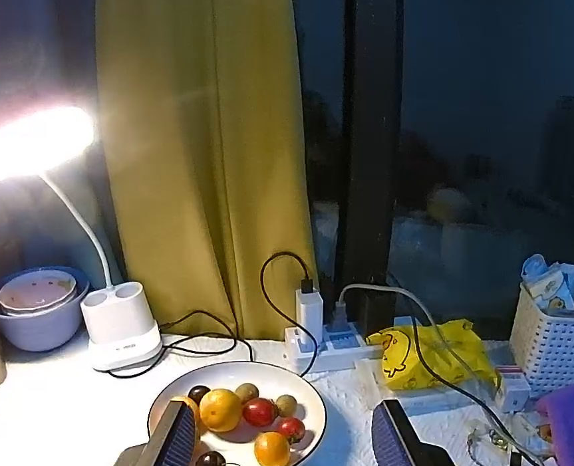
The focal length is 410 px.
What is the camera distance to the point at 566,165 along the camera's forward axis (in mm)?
538

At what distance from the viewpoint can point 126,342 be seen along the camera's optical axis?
508mm

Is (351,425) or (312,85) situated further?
(312,85)

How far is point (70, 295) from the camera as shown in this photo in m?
0.500

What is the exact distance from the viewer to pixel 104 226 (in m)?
0.546

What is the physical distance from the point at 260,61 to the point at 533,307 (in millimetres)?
402

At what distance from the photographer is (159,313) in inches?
22.07

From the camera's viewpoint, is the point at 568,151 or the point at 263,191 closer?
the point at 263,191

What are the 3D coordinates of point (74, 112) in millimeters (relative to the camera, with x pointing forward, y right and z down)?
(330, -191, -117)

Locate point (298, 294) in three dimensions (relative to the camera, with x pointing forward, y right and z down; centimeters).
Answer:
(51.0, 1.5, 7.6)

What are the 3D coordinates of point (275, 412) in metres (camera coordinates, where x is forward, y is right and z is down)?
(0.379, -0.012, 0.177)

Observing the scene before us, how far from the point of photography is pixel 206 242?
0.494 metres

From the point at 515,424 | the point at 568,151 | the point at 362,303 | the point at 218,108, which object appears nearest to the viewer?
the point at 515,424

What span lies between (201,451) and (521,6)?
70.2 cm

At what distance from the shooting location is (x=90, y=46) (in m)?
0.448

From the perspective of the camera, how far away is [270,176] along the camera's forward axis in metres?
0.457

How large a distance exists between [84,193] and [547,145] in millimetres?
655

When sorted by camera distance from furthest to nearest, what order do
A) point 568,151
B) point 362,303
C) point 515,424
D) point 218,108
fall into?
point 568,151 > point 362,303 > point 218,108 > point 515,424

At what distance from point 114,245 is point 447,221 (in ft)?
1.558

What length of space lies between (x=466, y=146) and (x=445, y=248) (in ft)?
0.503

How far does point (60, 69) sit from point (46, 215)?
22.7 cm

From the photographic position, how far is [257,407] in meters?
0.376

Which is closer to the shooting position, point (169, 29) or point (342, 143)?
point (169, 29)
